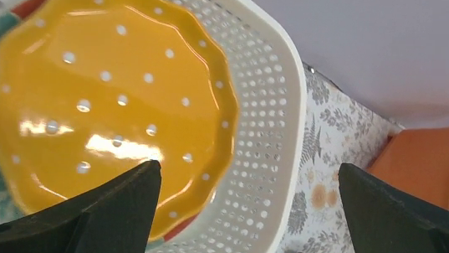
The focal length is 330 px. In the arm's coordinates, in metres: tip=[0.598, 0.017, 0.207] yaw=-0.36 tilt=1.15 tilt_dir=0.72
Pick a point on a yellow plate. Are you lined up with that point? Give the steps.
Yellow plate: pixel (112, 80)
Where the gripper would land if lowered vertically: (111, 159)
Gap right in the picture ≈ -0.002 m
Gap up in the picture ≈ 0.060 m
Picture right, in the arm's axes = (cos(yaw), sin(yaw)) = (cos(-0.36), sin(-0.36)) = (0.936, -0.352)
Picture up, in the arm's axes = (-sin(yaw), cos(yaw)) = (0.352, 0.936)
Move = gap right × picture right + gap up × picture up = -0.002 × (0.936, -0.352) + 0.060 × (0.352, 0.936) = (0.019, 0.057) m
Target = tip + move = (0.598, 0.017) + (0.019, 0.057) = (0.617, 0.074) m
Distance to move = √(0.019² + 0.057²) = 0.060 m
Lined up (within 0.02 m)? 0.060 ≥ 0.02, so no
